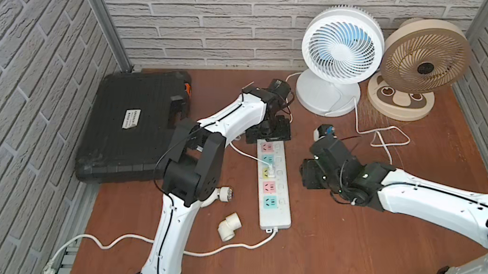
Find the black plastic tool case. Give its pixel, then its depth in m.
(135, 122), 0.983 m
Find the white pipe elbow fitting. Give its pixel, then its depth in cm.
(227, 228), 84.4 cm
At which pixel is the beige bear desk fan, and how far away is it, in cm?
(421, 59), 92.2 cm
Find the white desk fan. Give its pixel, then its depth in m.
(342, 45), 0.908 m
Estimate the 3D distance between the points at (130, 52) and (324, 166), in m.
0.87
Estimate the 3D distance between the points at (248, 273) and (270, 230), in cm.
11.2
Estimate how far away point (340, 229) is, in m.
0.88
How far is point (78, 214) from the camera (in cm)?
94.1
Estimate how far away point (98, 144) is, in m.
0.94
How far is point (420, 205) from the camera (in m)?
0.54
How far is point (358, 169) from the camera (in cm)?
66.0
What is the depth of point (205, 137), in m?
0.62
